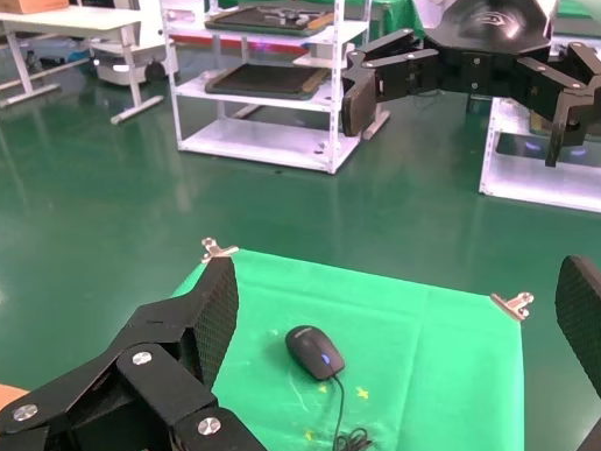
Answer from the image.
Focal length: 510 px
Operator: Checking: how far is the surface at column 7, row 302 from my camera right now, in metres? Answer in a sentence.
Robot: From where the picture was taken, the surface at column 7, row 302 is about 1.909 m away.
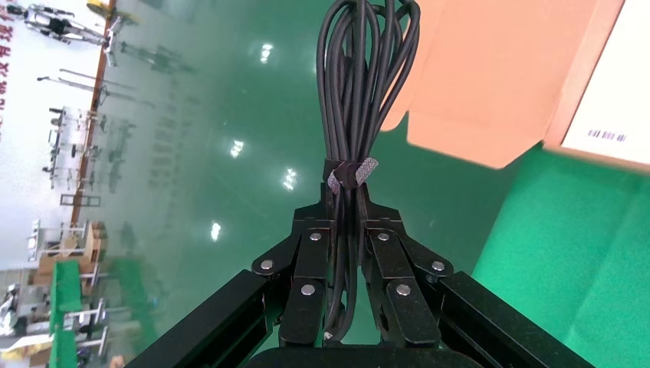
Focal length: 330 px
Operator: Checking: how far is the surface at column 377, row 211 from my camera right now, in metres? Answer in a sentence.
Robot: From where the picture was taken, the surface at column 377, row 211 is about 0.143 m away.
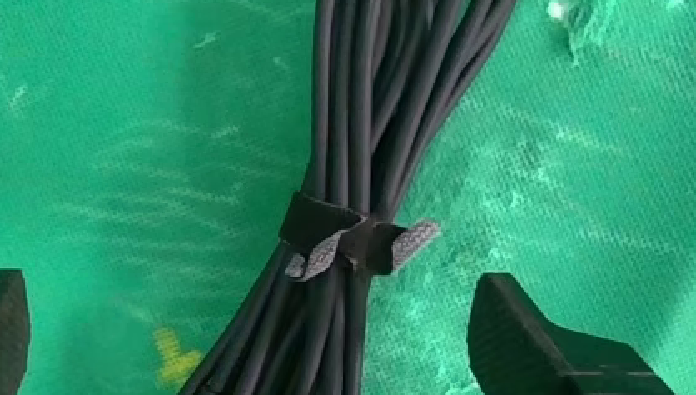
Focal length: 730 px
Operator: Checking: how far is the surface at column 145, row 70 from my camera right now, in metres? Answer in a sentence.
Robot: From where the picture was taken, the surface at column 145, row 70 is about 0.172 m away.
